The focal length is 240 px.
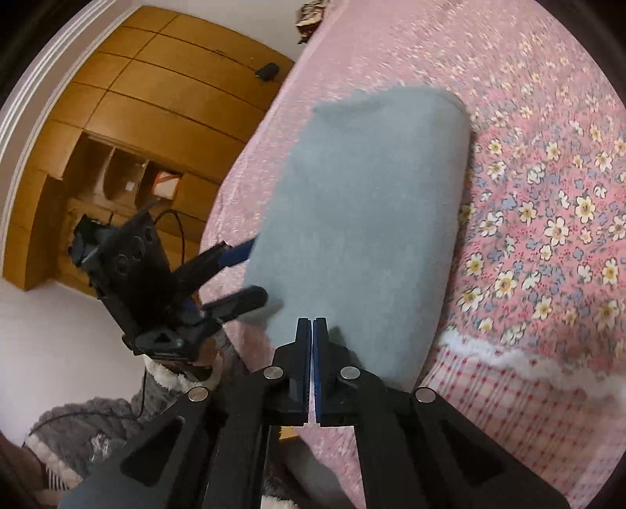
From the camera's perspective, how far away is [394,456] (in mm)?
42

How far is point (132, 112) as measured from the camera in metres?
1.138

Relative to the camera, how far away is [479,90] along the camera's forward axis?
0.108m

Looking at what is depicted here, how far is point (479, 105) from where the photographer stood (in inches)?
4.28

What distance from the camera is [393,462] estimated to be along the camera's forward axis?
4.0cm

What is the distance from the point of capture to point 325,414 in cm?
6.5
